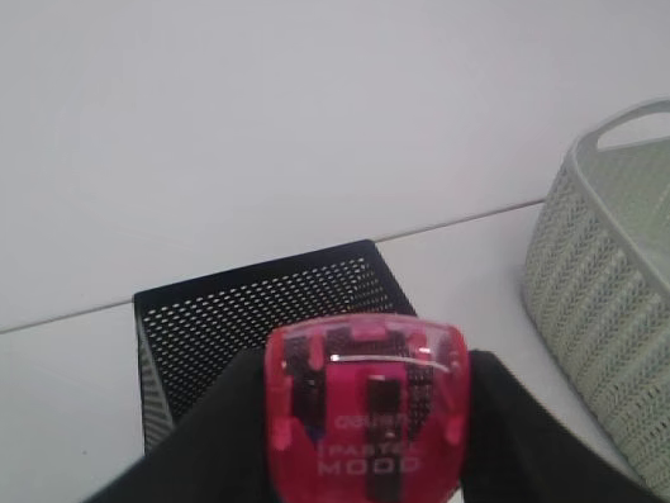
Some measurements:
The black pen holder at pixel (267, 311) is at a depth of 181 mm.
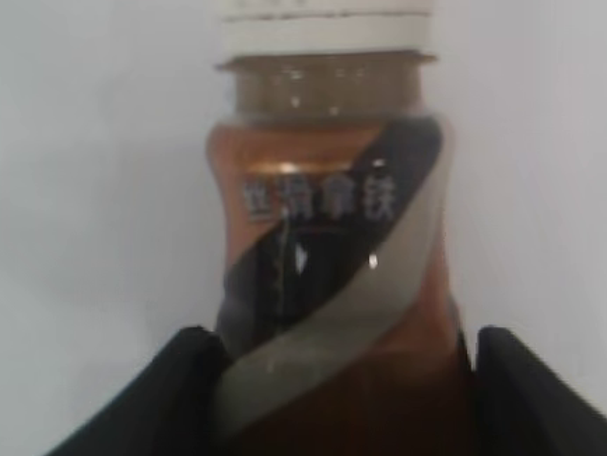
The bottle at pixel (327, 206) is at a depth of 93 mm.
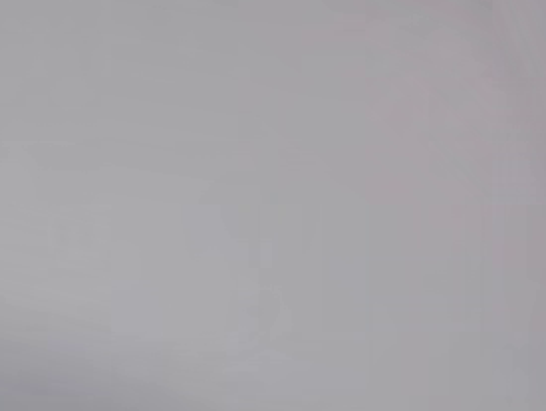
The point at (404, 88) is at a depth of 321 mm.
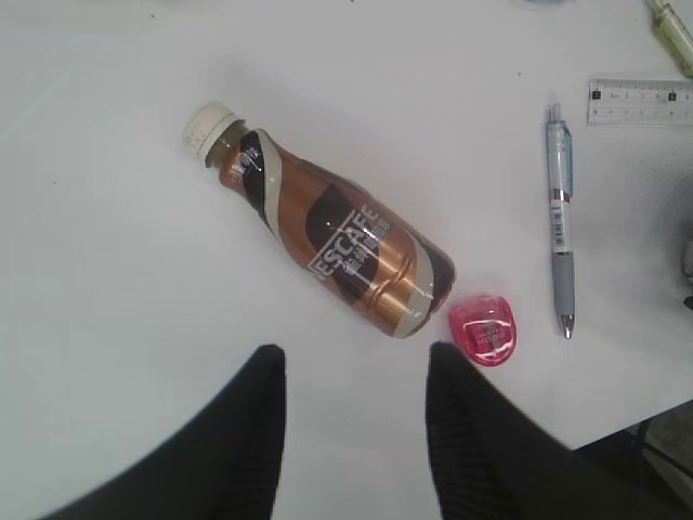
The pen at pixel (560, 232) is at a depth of 339 mm.
